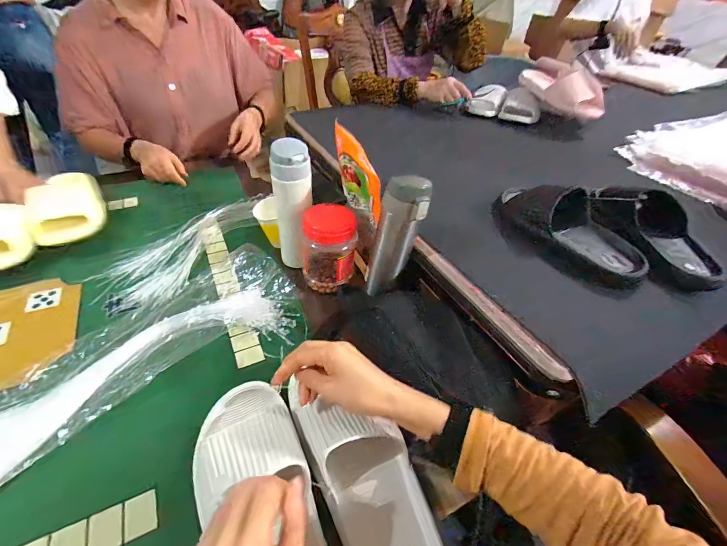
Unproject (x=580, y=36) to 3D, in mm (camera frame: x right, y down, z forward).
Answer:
(849, -923, 1327)

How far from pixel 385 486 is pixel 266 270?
339mm

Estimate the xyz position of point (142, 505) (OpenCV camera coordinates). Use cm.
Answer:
(-23.5, 24.7, 36.0)

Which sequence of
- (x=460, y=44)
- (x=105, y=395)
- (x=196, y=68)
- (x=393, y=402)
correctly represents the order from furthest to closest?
1. (x=460, y=44)
2. (x=196, y=68)
3. (x=105, y=395)
4. (x=393, y=402)

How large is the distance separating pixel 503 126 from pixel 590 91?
0.218 metres

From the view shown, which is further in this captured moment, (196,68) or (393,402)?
(196,68)

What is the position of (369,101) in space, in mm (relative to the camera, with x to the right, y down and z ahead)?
(17, -554, 1095)

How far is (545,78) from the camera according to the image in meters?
0.923

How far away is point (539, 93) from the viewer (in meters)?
0.919

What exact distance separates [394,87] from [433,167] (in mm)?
267

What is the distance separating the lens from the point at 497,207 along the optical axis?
637 mm

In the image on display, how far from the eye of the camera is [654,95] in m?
1.252

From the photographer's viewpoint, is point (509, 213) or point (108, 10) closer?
point (509, 213)

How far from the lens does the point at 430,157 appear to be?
108.5cm

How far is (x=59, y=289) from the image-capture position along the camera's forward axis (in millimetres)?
566

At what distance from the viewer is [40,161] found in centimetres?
169.6

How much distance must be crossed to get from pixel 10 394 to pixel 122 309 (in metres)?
0.164

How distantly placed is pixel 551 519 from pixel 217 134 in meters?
1.099

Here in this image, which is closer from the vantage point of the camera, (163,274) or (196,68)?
(163,274)

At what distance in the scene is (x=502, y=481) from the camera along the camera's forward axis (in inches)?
12.16

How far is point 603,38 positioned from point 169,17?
1513 millimetres

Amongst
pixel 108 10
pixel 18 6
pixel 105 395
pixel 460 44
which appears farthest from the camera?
pixel 18 6

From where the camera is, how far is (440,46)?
3.638 ft
